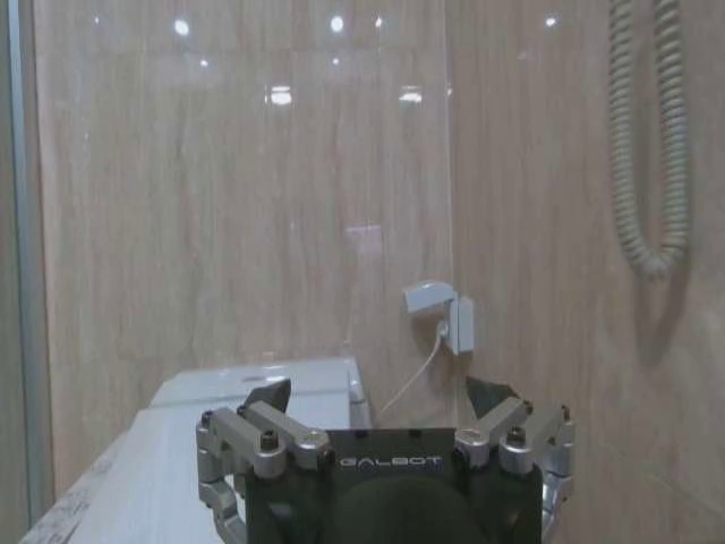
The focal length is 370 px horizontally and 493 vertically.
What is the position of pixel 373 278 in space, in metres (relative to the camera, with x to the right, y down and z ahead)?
(0.022, 0.001, 0.997)

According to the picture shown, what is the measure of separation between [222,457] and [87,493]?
0.621m

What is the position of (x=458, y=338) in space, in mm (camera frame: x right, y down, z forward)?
(228, 112, 898)

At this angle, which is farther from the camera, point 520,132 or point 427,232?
point 427,232

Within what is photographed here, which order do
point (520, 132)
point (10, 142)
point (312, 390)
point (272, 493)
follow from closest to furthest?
point (272, 493) < point (520, 132) < point (312, 390) < point (10, 142)

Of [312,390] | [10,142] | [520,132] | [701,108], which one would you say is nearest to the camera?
[701,108]

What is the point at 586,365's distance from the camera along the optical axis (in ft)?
1.514

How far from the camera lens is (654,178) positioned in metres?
0.338

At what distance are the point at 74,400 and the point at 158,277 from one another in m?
0.319

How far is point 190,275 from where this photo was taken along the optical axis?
96.6 cm

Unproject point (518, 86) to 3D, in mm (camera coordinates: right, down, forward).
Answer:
(256, -239, 609)

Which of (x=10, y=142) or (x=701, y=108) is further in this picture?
(x=10, y=142)

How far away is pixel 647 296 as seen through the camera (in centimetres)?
36.6

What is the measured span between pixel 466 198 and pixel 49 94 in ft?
3.534

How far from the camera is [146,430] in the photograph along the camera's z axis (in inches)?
24.62

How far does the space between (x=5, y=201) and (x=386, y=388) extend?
1020mm

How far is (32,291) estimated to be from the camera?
0.917 metres

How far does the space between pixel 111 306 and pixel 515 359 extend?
98.2 centimetres

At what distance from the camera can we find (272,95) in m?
0.965

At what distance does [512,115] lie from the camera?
2.077 feet

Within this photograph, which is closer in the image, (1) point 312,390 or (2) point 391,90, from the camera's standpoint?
(1) point 312,390

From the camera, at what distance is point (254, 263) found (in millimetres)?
978

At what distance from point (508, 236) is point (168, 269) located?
83.4 cm
